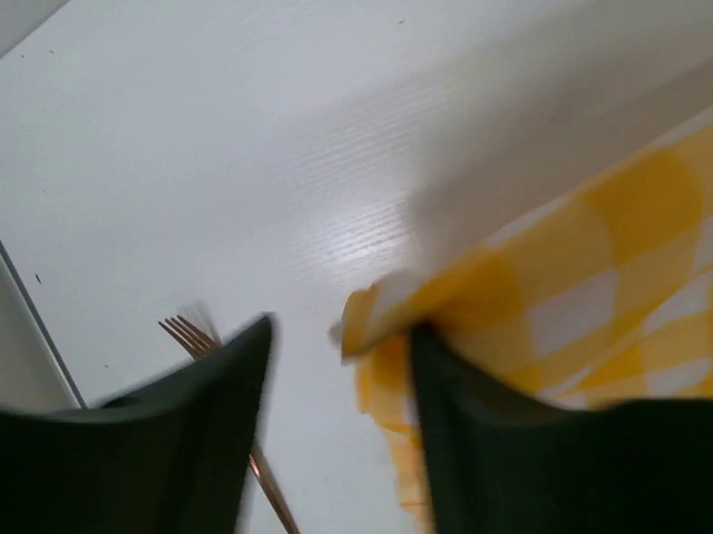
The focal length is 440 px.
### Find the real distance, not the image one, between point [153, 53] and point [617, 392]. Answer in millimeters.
~300 mm.

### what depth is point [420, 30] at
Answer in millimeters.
~204 mm.

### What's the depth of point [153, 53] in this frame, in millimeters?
~253 mm.

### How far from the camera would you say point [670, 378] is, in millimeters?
~181 mm.

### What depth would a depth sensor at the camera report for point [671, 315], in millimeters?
~172 mm.

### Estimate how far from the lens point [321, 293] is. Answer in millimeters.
~262 mm.

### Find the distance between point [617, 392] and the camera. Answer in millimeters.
~186 mm.

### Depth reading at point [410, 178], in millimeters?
~226 mm.

